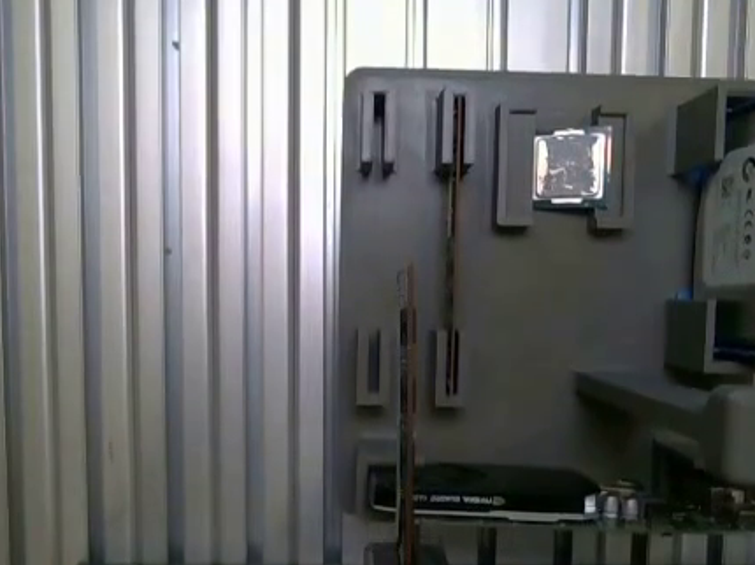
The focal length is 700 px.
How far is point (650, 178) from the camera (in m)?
0.331
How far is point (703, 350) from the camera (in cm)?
30.4
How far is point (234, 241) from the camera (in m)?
0.337
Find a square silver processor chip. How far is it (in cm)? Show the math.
Pixel: (571, 158)
Edges: (572, 128), (572, 204)
Apparent size = 204 - 128 = 76 px
Real size ~ 3.5 cm
Depth = focal length * real size / apparent size = 700 * 3.5 / 76 = 32.2 cm
